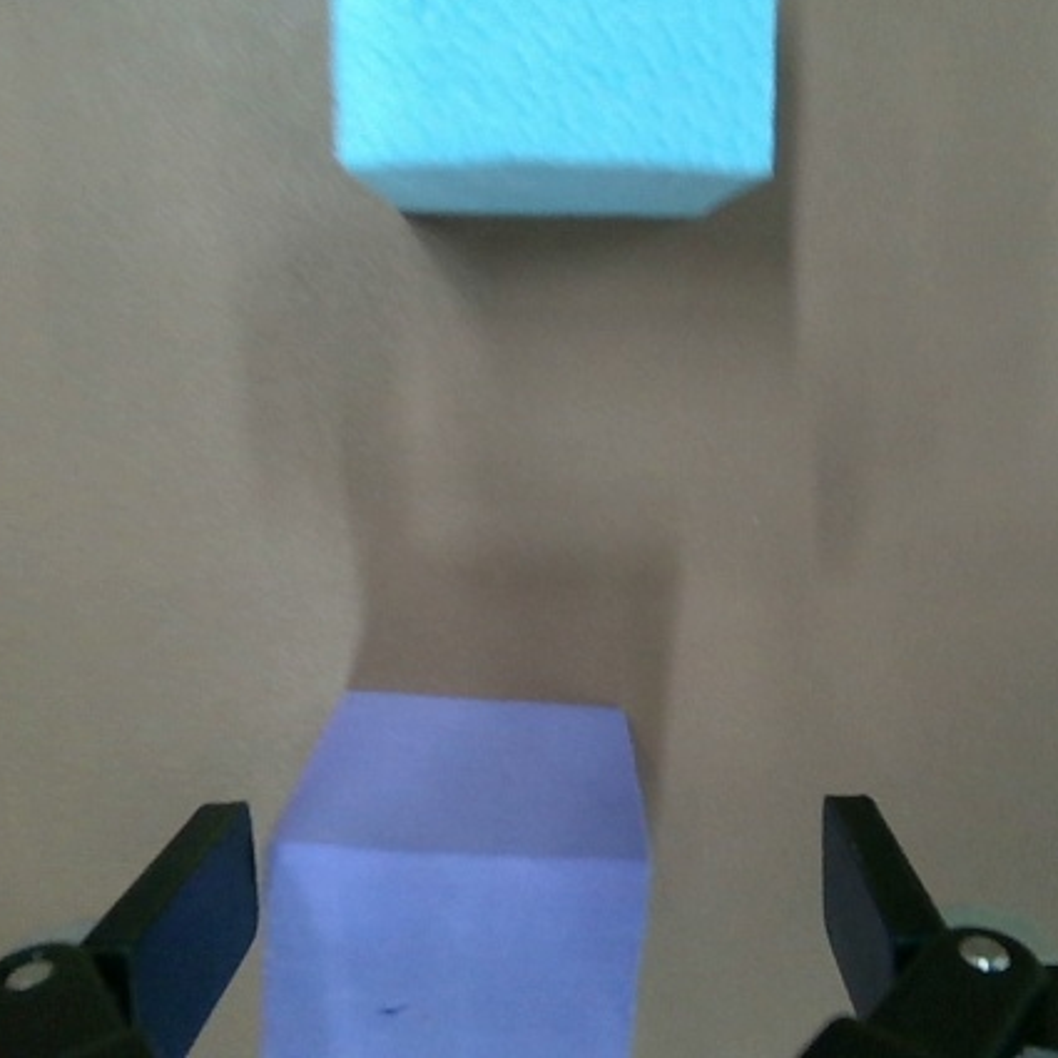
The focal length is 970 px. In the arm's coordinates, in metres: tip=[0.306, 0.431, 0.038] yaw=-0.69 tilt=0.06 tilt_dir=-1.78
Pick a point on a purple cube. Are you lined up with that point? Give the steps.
Purple cube: at (454, 875)
Going straight down, the gripper lands at: (540, 815)
Offset right in the picture ≈ -0.012 m
Offset up in the picture ≈ 0.005 m (as if seen from straight overhead; perspective puts the point's pixel below the landing spot)
Picture right, in the arm's axes = (cos(yaw), sin(yaw)) = (cos(-0.69), sin(-0.69)) = (0.771, -0.637)
Picture up, in the arm's axes = (-sin(yaw), cos(yaw)) = (0.637, 0.771)
Move = offset right · picture right + offset up · picture up = -0.012 · (0.771, -0.637) + 0.005 · (0.637, 0.771) = (-0.006, 0.011) m
Target = tip + move = (0.306, 0.431) + (-0.006, 0.011) = (0.300, 0.442) m
Length of the move = √((-0.006)² + 0.011²) = 0.013 m
Lined up (within 0.02 m)? 0.013 < 0.02, so yes
